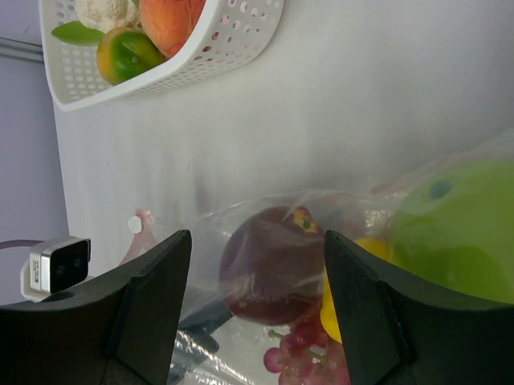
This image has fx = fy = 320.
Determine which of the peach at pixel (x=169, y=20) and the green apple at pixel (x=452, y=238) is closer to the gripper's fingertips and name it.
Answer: The green apple.
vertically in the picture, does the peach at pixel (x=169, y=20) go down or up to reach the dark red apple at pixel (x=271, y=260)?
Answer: Down.
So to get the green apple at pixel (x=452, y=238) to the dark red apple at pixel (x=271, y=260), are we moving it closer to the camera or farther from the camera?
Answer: Farther.
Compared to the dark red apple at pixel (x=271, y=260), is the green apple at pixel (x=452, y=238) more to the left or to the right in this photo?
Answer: Right.
